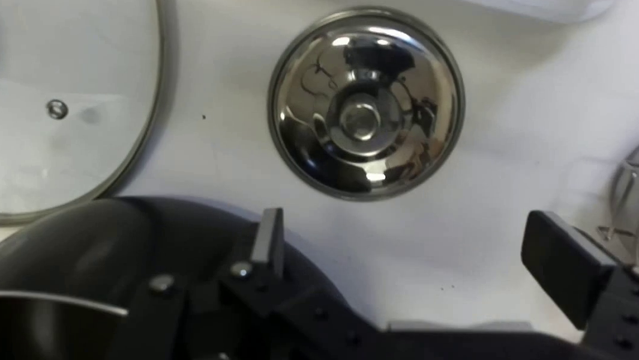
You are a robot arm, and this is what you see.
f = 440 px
[INFO] the silver lid at x=366, y=156 distance to camera: 0.221m
[INFO] the spot at pixel x=77, y=222 distance to camera: 0.189m
[INFO] the spot at pixel x=599, y=186 distance to camera: 0.215m
[INFO] the spot at pixel x=554, y=228 distance to camera: 0.142m
